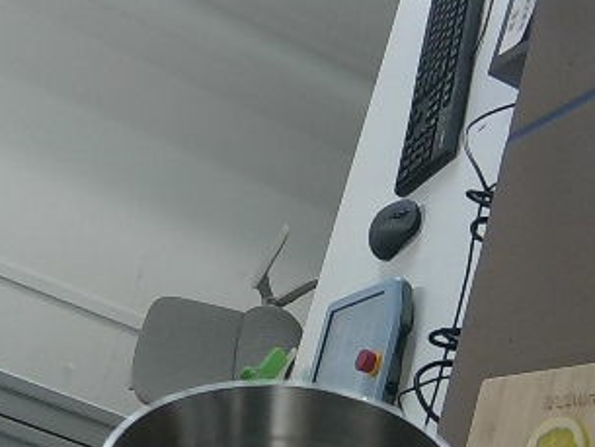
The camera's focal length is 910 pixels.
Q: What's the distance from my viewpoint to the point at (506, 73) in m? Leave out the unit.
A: 1.06
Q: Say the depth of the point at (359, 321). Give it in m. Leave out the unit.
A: 1.22
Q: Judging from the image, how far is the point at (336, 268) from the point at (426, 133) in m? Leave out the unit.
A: 0.28
